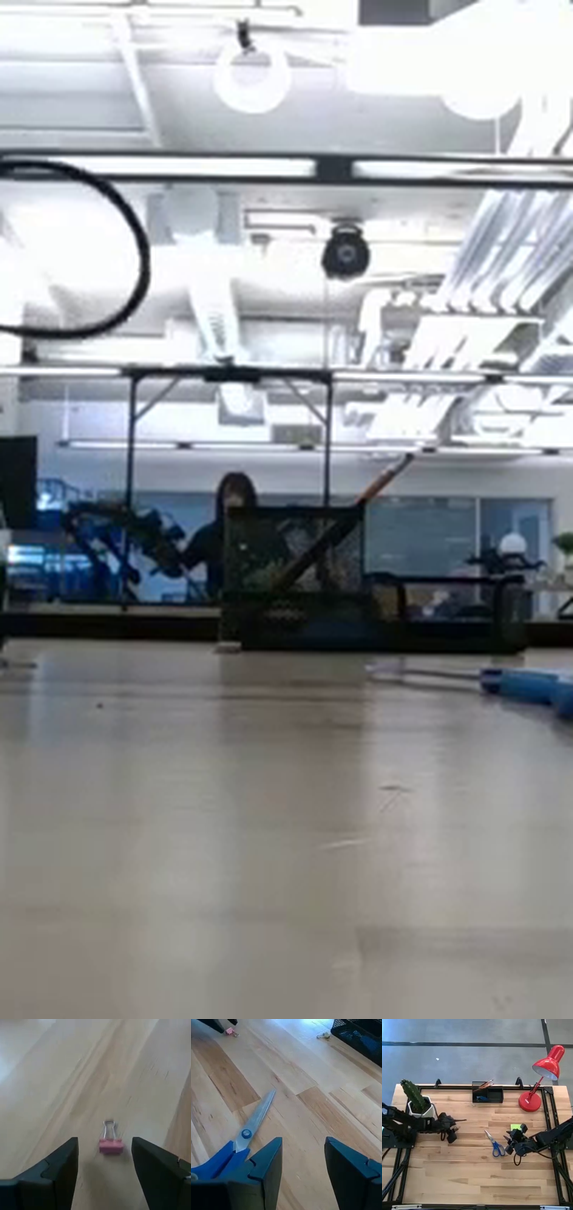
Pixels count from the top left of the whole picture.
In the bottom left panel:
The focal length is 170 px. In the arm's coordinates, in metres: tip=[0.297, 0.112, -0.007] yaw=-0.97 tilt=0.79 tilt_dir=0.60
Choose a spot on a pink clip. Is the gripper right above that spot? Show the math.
Pink clip: at (110, 1144)
Where the gripper would land: (107, 1149)
Error right in the picture ≈ 0.002 m
Error up in the picture ≈ 0.003 m
Picture right, in the arm's axes = (cos(yaw), sin(yaw)) = (cos(-0.97), sin(-0.97)) = (0.565, -0.825)
Picture up, in the arm's axes = (-sin(yaw), cos(yaw)) = (0.825, 0.565)
Move = error right * picture right + error up * picture up = 0.002 * (0.565, -0.825) + 0.003 * (0.825, 0.565) = (0.004, 0.000) m
Target = tip + move = (0.297, 0.112) + (0.004, 0.000) = (0.301, 0.112) m
Distance to move = sqrt(0.004^2 + 0.000^2) = 0.004 m
Lined up (within 0.02 m)? 0.004 < 0.02, so yes
